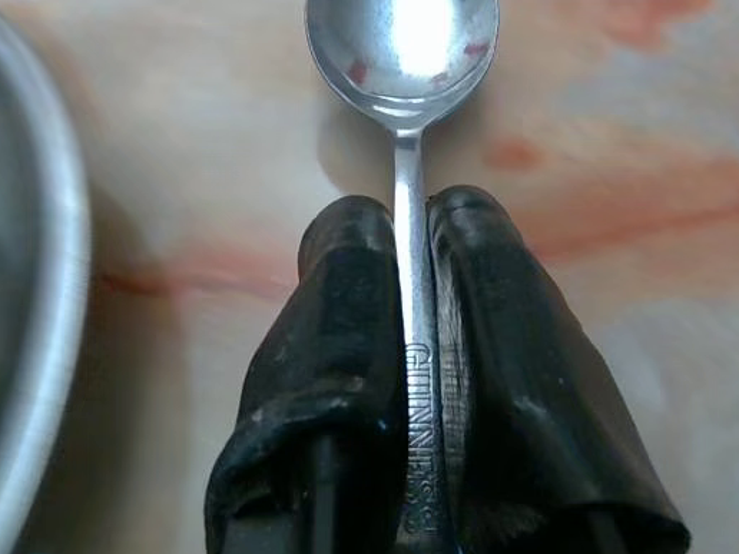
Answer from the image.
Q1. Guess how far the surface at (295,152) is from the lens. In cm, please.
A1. 12.4

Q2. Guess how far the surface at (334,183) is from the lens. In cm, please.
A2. 12.0

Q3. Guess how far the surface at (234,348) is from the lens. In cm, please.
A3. 10.1

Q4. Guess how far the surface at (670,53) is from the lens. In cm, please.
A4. 15.0

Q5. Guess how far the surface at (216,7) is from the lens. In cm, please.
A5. 15.2

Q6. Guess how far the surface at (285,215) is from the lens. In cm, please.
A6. 11.7

